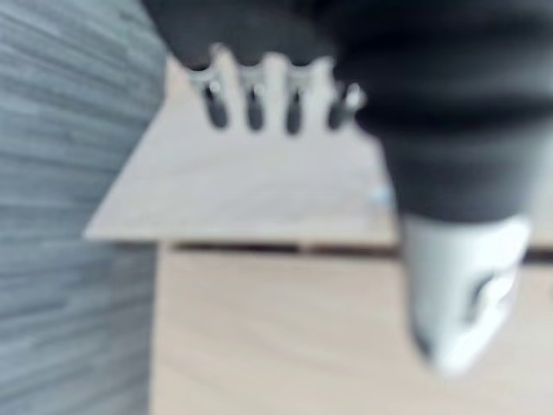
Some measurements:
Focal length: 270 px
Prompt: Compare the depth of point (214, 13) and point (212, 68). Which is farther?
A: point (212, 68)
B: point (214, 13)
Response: A

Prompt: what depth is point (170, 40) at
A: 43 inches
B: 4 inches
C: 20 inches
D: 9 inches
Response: B

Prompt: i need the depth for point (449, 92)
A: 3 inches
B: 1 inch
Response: A

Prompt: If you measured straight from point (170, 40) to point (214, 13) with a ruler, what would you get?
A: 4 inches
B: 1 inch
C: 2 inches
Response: B

